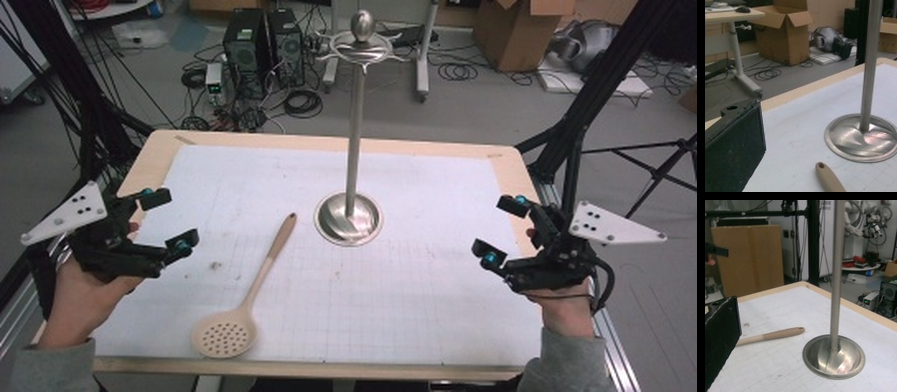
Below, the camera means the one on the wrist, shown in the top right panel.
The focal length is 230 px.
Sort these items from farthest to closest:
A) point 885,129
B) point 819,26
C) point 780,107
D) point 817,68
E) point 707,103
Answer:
1. point 819,26
2. point 817,68
3. point 707,103
4. point 780,107
5. point 885,129

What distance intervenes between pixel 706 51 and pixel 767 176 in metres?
1.778

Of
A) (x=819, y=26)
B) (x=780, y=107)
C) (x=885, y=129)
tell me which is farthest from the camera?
(x=819, y=26)

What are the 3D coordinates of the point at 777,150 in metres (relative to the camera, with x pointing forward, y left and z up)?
(0.422, 0.039, -0.095)

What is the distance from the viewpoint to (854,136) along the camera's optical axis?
1.399 feet

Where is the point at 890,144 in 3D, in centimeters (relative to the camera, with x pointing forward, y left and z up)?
(40.3, -16.4, -8.9)

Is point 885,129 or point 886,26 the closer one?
point 885,129

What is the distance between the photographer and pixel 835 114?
20.11 inches

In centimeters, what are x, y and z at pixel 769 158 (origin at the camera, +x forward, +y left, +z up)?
(40.8, 5.0, -10.4)

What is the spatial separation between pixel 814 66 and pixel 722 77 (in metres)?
0.866

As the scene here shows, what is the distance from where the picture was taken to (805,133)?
45.8 centimetres

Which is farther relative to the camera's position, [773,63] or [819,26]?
[819,26]

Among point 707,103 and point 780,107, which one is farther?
point 707,103

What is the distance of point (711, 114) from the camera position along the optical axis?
1.753 metres

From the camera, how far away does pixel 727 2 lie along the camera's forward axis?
1.841 m

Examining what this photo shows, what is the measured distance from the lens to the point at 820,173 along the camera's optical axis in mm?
351

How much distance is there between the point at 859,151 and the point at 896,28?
8.509ft

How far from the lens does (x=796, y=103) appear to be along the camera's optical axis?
1.841 feet

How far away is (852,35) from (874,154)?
301.3 centimetres

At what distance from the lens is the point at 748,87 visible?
196.4 centimetres

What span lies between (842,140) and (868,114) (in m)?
0.067

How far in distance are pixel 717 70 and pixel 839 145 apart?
2097 millimetres

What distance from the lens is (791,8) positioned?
2.503 metres
